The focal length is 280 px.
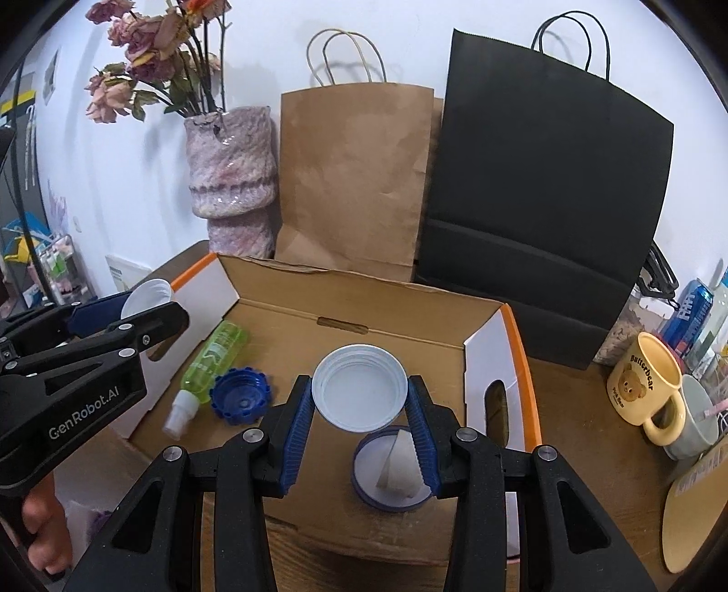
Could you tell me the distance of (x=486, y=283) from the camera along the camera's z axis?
26.6cm

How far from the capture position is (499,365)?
210 mm

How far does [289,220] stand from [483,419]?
0.34 meters

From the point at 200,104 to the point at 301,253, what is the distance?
10.40 inches

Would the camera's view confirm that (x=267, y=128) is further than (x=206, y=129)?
Yes

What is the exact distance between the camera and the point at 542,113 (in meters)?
0.16

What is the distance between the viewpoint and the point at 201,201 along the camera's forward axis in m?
0.31

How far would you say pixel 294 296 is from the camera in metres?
0.30

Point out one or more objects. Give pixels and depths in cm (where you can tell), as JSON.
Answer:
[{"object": "blue-rimmed round lid", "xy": [369, 465], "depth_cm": 17.7}, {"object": "yellow bear mug", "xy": [646, 392]}, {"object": "box", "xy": [364, 292], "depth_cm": 27.9}]

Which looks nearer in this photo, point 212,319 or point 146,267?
point 212,319

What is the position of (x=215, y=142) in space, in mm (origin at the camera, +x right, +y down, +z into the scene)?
(-175, -201, 261)

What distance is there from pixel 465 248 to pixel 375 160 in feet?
0.45

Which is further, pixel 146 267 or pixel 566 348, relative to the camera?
pixel 146 267

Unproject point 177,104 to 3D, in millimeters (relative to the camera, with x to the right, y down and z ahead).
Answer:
(-246, -275, 237)

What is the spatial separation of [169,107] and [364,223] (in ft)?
1.07

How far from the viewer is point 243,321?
0.994 feet

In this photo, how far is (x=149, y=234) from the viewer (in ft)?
1.93

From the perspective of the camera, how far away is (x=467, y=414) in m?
0.22
